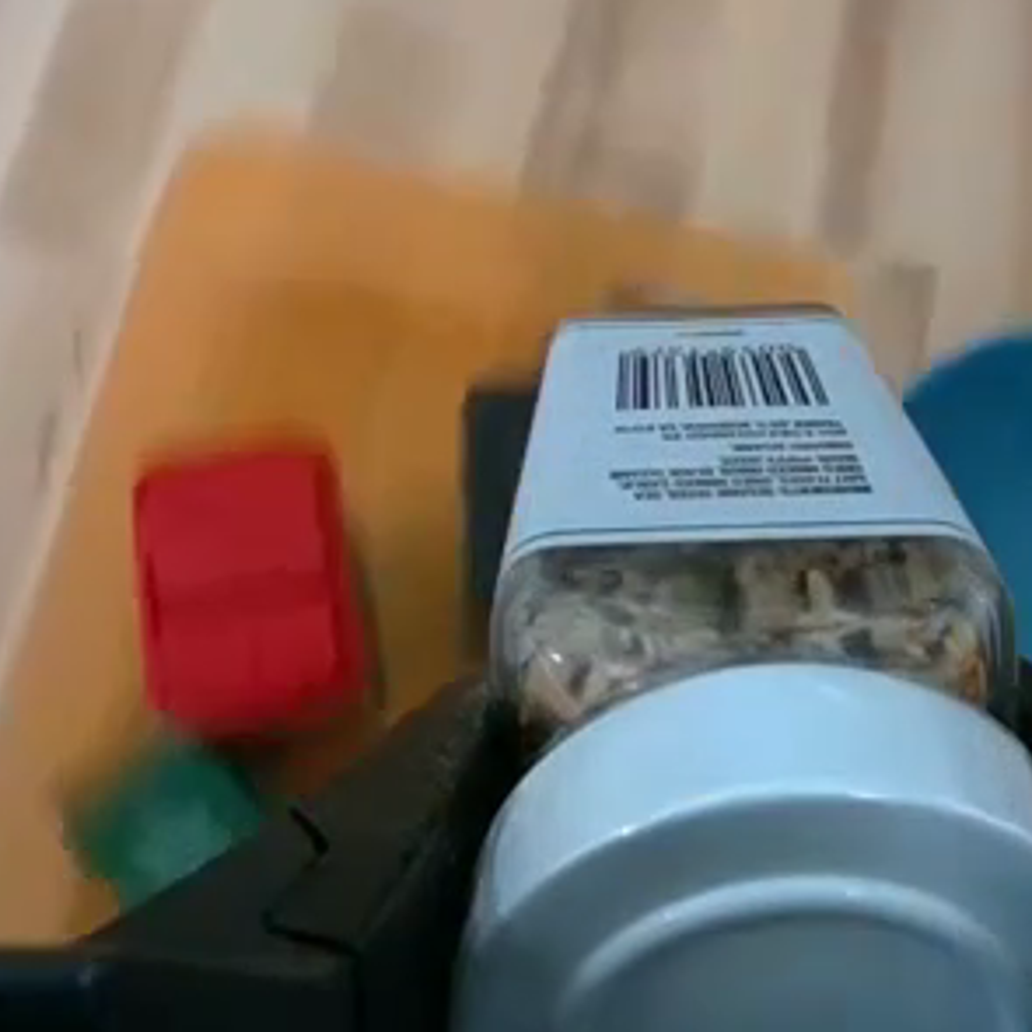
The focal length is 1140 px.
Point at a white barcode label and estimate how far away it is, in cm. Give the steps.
Pixel: (666, 376)
Edges: (616, 380), (816, 375)
Apparent span = √((816 - 616)² + (380 - 375)²) = 200 px
Actual span ≈ 2.3 cm
Depth = focal length × actual span / apparent span = 1140 × 2.3 / 200 = 13.1 cm
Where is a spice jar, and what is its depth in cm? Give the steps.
Pixel: (743, 533)
Edges: (511, 534), (958, 507)
Apparent span = √((958 - 511)² + (534 - 507)²) = 448 px
Actual span ≈ 3.8 cm
Depth = focal length × actual span / apparent span = 1140 × 3.8 / 448 = 9.7 cm
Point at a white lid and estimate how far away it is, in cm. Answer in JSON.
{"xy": [788, 942], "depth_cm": 6.6}
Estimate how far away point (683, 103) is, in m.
0.409
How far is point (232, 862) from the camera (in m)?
0.068
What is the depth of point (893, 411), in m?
0.118
